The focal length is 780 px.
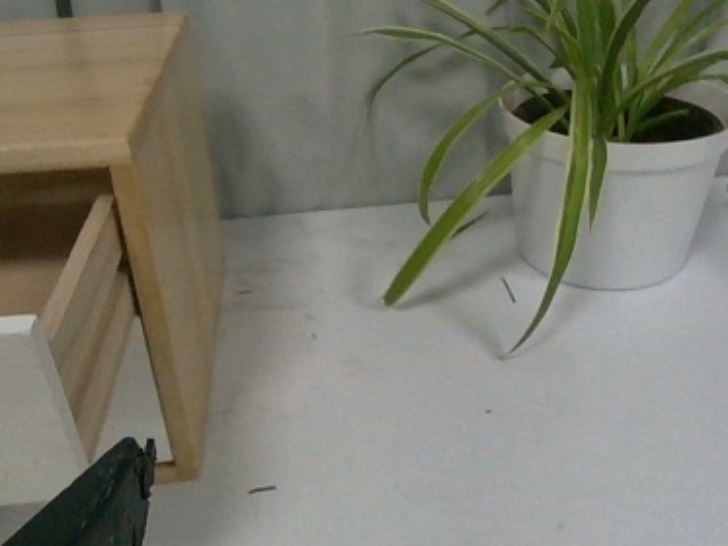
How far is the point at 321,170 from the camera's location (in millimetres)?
720

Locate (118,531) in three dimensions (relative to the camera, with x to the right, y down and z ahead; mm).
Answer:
(-28, 30, 89)

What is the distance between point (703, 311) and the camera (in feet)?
1.92

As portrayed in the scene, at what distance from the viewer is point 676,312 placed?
1.919 ft

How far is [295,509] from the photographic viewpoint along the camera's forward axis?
1.428ft

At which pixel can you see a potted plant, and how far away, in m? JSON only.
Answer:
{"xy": [623, 170], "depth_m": 0.543}

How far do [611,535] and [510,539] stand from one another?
0.179 feet

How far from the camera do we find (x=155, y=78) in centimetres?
42.2

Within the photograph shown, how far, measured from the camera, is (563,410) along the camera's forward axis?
500 millimetres

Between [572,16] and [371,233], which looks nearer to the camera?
[572,16]

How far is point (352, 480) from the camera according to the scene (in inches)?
17.83

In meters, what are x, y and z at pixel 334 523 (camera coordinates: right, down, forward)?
(-0.016, 0.137, 0.426)

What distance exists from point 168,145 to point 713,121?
1.324 ft

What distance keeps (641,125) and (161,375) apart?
0.41 metres

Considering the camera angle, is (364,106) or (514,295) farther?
(364,106)

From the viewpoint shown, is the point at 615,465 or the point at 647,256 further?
the point at 647,256

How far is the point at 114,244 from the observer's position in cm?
35.3

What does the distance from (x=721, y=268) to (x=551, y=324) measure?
0.557 ft
